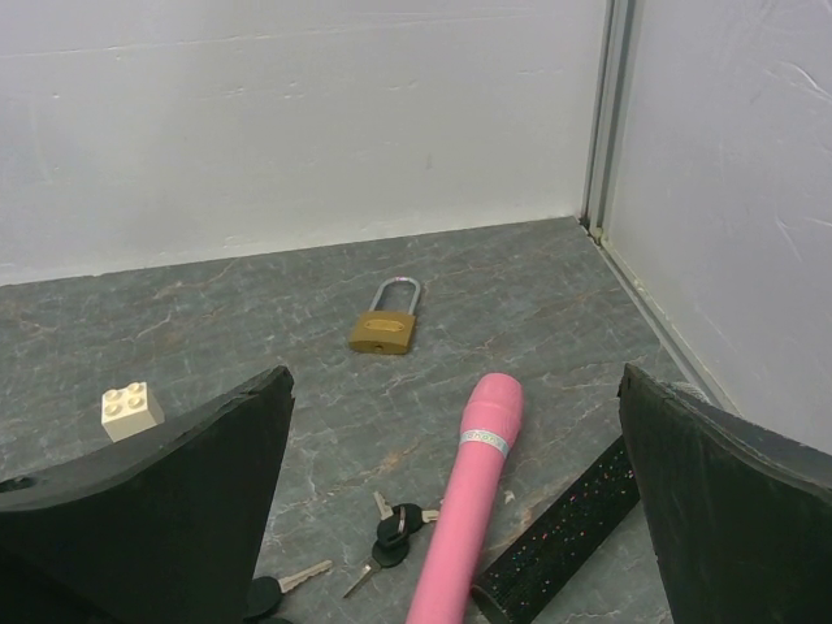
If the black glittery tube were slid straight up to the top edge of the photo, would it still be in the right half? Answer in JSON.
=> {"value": "yes"}
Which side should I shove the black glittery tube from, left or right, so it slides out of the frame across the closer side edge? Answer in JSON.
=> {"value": "left"}
